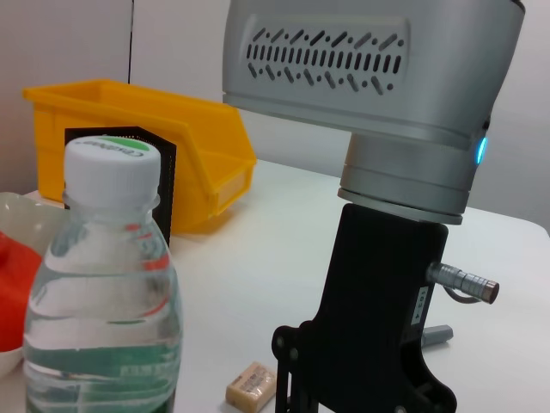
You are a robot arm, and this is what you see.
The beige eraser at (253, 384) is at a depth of 32.9cm.
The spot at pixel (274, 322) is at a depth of 42.1cm.
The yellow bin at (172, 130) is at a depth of 49.5cm.
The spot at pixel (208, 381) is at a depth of 34.5cm.
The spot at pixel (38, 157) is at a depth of 56.1cm.
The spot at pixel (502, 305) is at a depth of 50.7cm.
